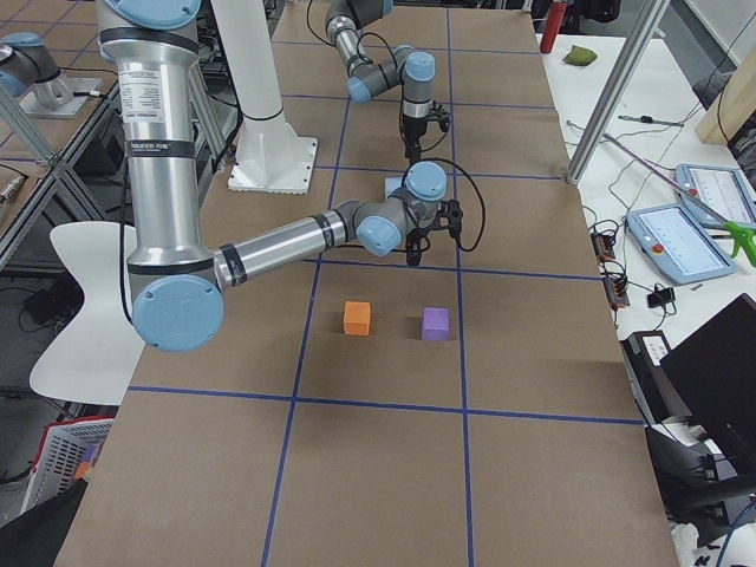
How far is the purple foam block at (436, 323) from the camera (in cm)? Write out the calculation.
True span ≈ 8.6 cm
Endpoints: (436, 306), (436, 340)
Apparent span = 340 − 306 = 34 px
Focal length ≈ 440 px
Depth = focal length × true span ÷ apparent span = 440 × 8.6 ÷ 34 = 111.3 cm
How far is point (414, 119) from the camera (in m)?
1.217
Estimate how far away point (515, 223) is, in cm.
133.5
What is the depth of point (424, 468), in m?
0.933
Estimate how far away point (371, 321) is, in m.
1.129
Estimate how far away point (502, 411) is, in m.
1.004
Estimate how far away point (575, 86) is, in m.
1.945
